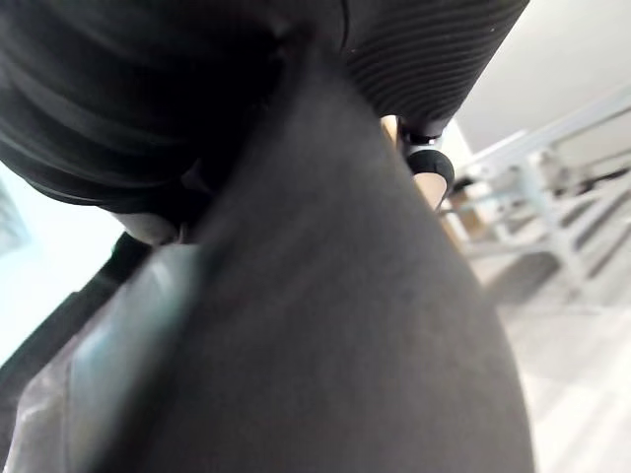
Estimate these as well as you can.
**Question:** For this image, determine the depth of the surface at (x=401, y=435). Report lengths in centimeters. Roughly is fine. Don't use digits.
**Answer:** Six centimetres.

**Question:** Can you tell how far the surface at (x=449, y=79) is from the camera? Report lengths in centimeters. Roughly is fine. Don't use digits.
**Answer:** Seven centimetres.

**Question:** Estimate the camera's range to the surface at (x=129, y=415). Report lengths in centimeters. Roughly is fine. Don't use digits.
**Answer:** Six centimetres.

**Question:** How much distance lies between the surface at (x=138, y=70) and the surface at (x=47, y=426), point to point? Report lengths in centimeters. Roughly is fine. Don't use digits.
**Answer:** Eight centimetres.

**Question:** need distance the surface at (x=130, y=442) to the surface at (x=418, y=396)
Report lengths in centimeters. Roughly is fine. Don't use digits.
**Answer:** Six centimetres.

**Question:** How far is the surface at (x=138, y=70) from where the picture was taken? Report lengths in centimeters. Roughly is fine. Don't use digits.
**Answer:** Five centimetres.

**Question:** What is the depth value of the surface at (x=47, y=426)? Report lengths in centimeters. Roughly is fine. Don't use digits.
**Answer:** Seven centimetres.

**Question:** Can you estimate how far the surface at (x=401, y=435) is from the surface at (x=449, y=79)? Report lengths in centimeters. Roughly is fine. Don't use digits.
**Answer:** Eight centimetres.

